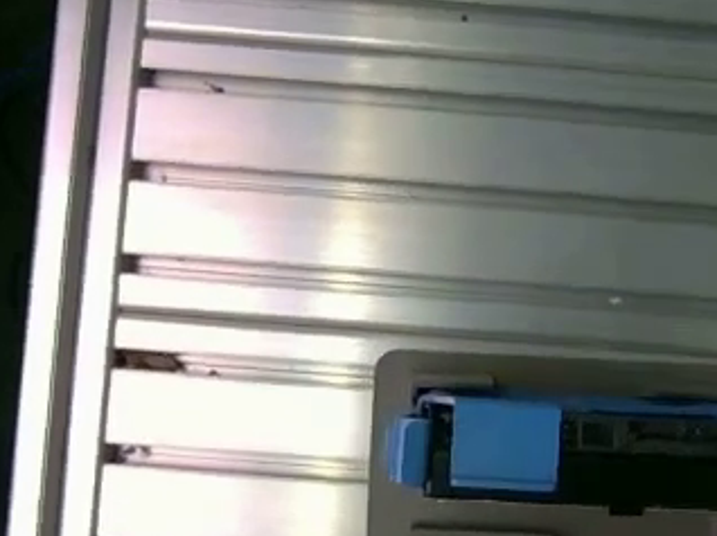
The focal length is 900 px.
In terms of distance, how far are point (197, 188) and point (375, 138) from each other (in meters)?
0.08

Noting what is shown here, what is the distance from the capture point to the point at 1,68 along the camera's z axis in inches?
51.62

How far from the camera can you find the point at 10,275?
127.5 centimetres

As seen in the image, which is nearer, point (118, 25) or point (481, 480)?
point (481, 480)

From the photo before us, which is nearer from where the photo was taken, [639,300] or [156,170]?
[639,300]

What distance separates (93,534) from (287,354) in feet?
0.36

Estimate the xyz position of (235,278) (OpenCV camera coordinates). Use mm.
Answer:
(-51, 5, 391)

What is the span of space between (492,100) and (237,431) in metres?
0.18

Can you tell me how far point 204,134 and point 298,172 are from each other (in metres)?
0.04

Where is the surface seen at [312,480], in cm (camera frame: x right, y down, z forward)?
(-1.9, 8.9, 37.6)

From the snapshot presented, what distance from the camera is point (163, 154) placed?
40.0 cm

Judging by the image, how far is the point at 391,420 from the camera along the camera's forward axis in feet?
1.21

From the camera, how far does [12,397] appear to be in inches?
49.44

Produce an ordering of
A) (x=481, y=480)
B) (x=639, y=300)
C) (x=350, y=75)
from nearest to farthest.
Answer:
(x=481, y=480) → (x=639, y=300) → (x=350, y=75)

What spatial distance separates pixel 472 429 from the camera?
21.4 cm

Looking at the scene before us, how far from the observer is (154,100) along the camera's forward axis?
40.2cm

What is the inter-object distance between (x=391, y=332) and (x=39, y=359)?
14.7cm

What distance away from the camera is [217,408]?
15.13 inches

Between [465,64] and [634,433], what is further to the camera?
[465,64]

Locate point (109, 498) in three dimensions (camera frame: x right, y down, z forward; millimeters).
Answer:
(-103, 97, 385)

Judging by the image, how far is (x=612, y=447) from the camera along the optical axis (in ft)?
0.70

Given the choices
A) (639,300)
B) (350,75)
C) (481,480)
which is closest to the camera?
(481,480)

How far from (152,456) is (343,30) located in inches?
7.85
